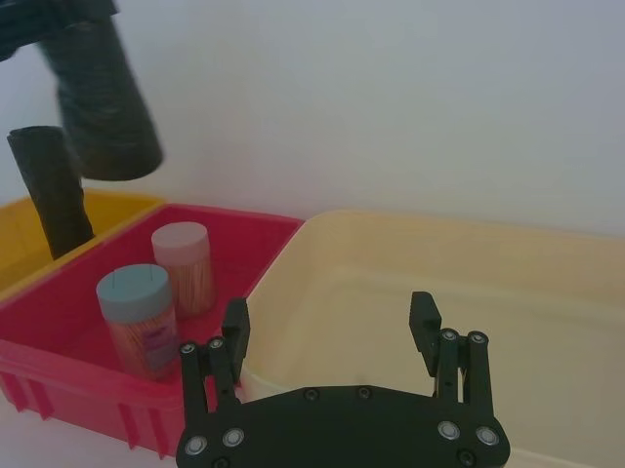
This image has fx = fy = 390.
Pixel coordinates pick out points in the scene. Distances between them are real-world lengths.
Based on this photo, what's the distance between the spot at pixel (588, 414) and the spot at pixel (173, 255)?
34.7 centimeters
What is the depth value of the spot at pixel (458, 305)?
38.4 centimeters
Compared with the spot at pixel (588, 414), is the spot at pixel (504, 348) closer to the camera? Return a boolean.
False
